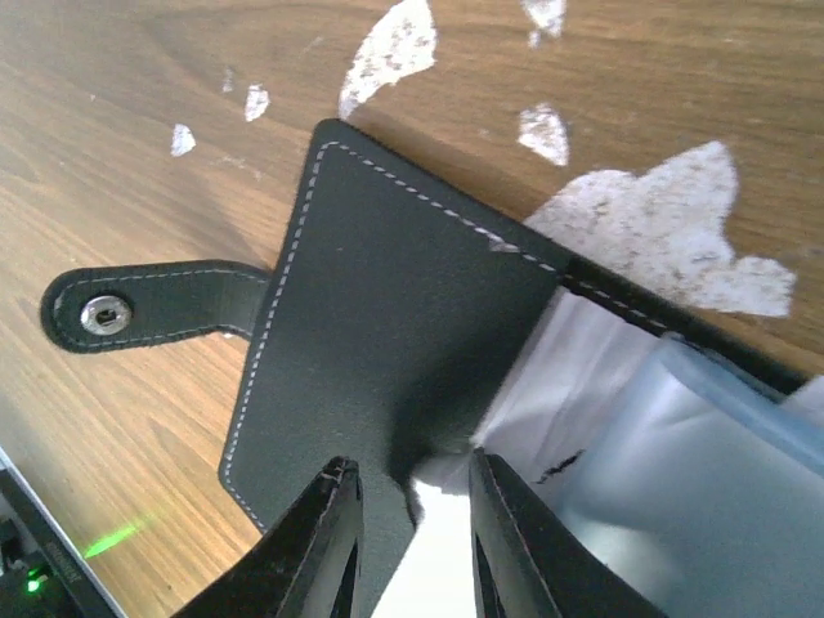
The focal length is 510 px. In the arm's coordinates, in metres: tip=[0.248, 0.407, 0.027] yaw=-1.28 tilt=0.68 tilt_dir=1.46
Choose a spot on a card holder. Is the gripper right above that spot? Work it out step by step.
Card holder: at (388, 327)
Going straight down, the gripper lands at: (430, 473)
Error right in the picture ≈ -0.009 m
Error up in the picture ≈ 0.029 m
Picture right, in the arm's axes = (cos(yaw), sin(yaw)) = (cos(-1.28), sin(-1.28)) = (0.287, -0.958)
Picture up, in the arm's axes = (-sin(yaw), cos(yaw)) = (0.958, 0.287)
Move = error right * picture right + error up * picture up = -0.009 * (0.287, -0.958) + 0.029 * (0.958, 0.287) = (0.025, 0.017) m
Target = tip + move = (0.248, 0.407) + (0.025, 0.017) = (0.273, 0.424) m
Distance to move = sqrt(0.025^2 + 0.017^2) = 0.030 m
Lined up (within 0.02 m)? 0.030 >= 0.02, so no
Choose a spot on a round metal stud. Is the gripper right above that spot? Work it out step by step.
Round metal stud: at (107, 314)
Going straight down, the gripper lands at: (430, 473)
Error right in the picture ≈ -0.067 m
Error up in the picture ≈ 0.028 m
Picture right, in the arm's axes = (cos(yaw), sin(yaw)) = (cos(-1.28), sin(-1.28)) = (0.287, -0.958)
Picture up, in the arm's axes = (-sin(yaw), cos(yaw)) = (0.958, 0.287)
Move = error right * picture right + error up * picture up = -0.067 * (0.287, -0.958) + 0.028 * (0.958, 0.287) = (0.008, 0.072) m
Target = tip + move = (0.248, 0.407) + (0.008, 0.072) = (0.256, 0.479) m
Distance to move = sqrt(0.008^2 + 0.072^2) = 0.072 m
Lined up (within 0.02 m)? 0.072 >= 0.02, so no
